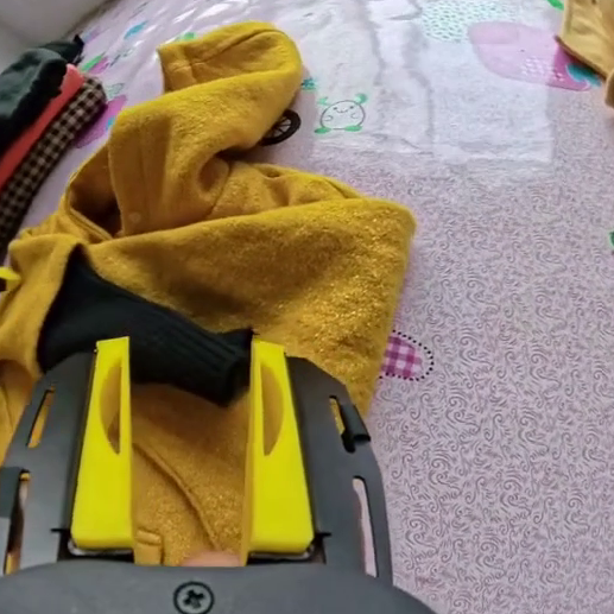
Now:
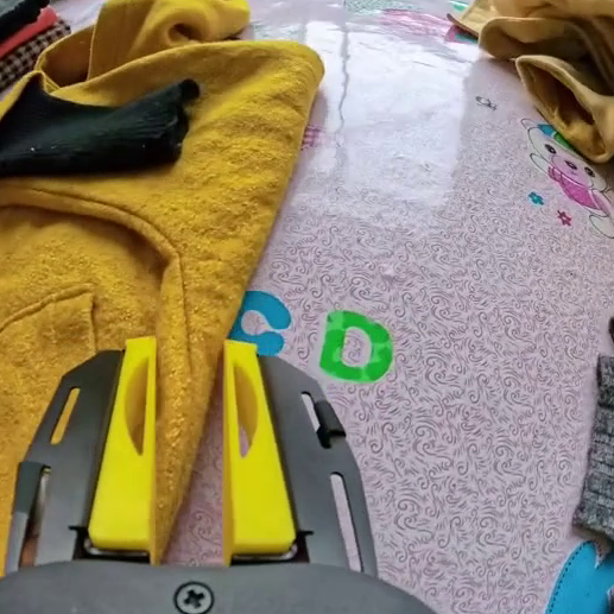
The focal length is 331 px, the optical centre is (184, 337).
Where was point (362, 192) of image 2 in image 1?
[433, 463]
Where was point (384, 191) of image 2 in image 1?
[458, 461]
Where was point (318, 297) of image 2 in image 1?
hidden
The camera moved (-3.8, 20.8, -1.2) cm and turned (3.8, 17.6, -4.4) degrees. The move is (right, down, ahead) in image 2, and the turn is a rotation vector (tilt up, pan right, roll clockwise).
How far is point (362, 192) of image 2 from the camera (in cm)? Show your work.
Match in image 1: (433, 463)
Lens distortion: too large to triangulate
Depth ~ 21.2 cm
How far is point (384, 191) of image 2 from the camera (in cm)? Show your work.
Match in image 1: (458, 461)
Lens distortion: too large to triangulate
Depth ~ 20.7 cm
